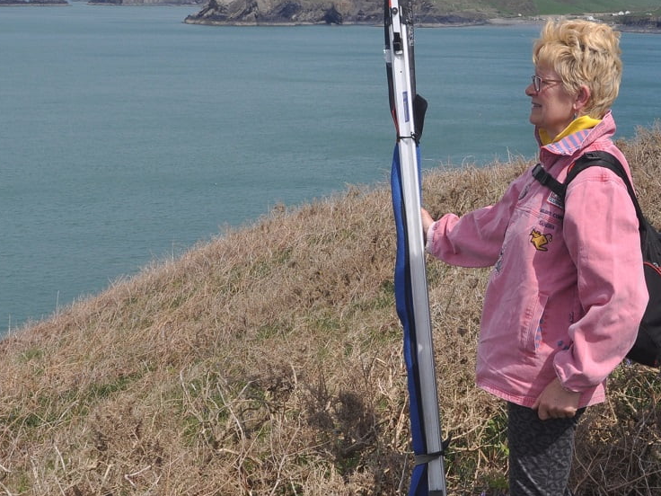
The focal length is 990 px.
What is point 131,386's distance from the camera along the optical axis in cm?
836

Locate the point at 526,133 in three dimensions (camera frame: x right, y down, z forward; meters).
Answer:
(6.82, -3.98, 33.67)

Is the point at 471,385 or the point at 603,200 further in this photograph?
the point at 471,385

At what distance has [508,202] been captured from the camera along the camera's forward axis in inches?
114

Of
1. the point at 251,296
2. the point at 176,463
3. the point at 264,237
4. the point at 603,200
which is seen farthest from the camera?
the point at 264,237

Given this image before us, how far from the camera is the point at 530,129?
36.6m

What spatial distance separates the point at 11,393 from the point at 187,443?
4350mm

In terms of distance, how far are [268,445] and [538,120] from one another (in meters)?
2.11

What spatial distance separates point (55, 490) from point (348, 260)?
261 inches

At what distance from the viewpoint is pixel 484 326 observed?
2856 millimetres

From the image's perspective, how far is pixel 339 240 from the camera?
39.2 feet

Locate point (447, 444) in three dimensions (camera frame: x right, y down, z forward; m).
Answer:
(0.51, 0.85, 4.29)

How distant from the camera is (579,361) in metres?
2.53

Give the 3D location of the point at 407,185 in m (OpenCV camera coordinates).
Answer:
(0.25, -0.20, 3.12)

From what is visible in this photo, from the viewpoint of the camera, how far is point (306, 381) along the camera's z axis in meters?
4.86

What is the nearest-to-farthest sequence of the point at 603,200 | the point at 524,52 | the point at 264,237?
the point at 603,200
the point at 264,237
the point at 524,52

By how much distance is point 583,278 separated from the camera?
2.53m

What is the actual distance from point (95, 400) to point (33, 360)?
2356 millimetres

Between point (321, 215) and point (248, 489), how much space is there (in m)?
10.4

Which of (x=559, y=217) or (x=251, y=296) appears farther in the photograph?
(x=251, y=296)

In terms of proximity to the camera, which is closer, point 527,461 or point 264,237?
point 527,461

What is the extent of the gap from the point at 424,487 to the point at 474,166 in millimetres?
10591

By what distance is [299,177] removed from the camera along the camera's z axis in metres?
29.8
